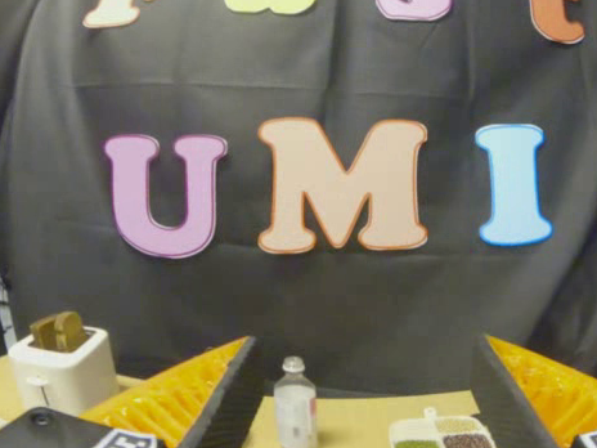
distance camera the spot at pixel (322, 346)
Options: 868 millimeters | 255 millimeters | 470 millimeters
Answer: 868 millimeters
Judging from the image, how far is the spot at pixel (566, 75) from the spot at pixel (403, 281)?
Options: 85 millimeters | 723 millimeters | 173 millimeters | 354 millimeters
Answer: 723 millimeters
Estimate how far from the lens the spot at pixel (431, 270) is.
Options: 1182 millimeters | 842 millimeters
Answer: 842 millimeters
